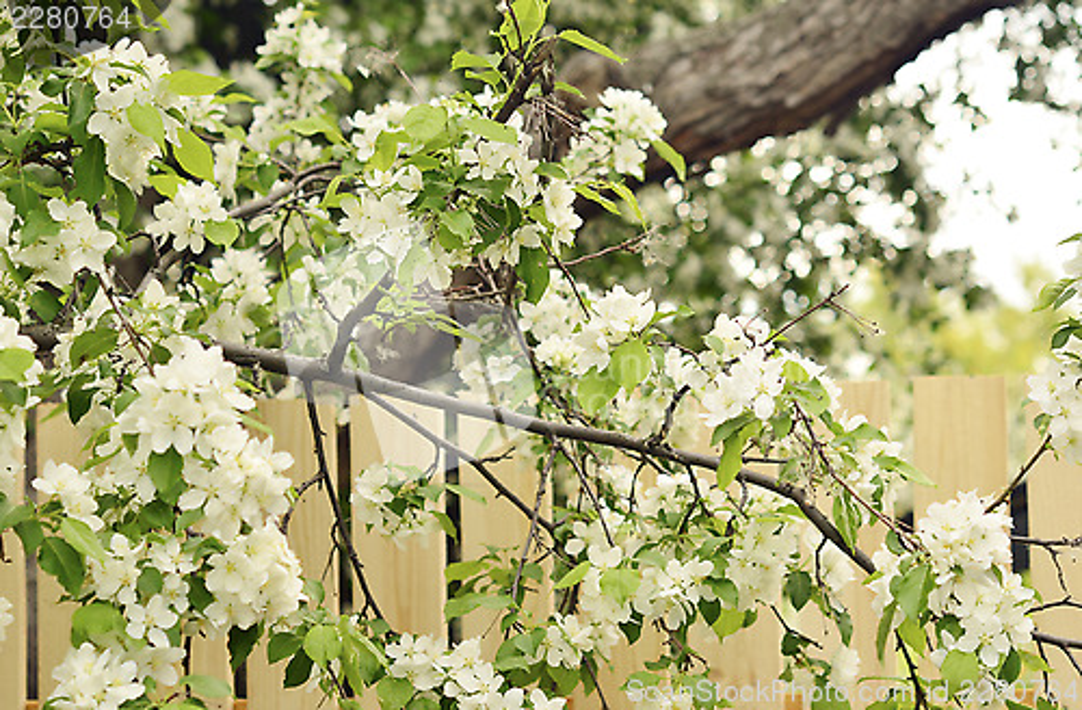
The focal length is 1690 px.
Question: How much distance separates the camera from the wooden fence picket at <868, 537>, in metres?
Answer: About 1.875 m.

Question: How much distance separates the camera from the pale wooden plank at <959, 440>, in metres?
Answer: About 1.894 m.

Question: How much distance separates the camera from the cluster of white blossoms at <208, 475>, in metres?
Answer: About 1.217 m.

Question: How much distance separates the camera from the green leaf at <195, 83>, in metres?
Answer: About 1.265 m.

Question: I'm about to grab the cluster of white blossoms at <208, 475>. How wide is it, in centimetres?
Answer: About 11.5 cm.

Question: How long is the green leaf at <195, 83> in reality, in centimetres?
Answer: About 4.9 cm.

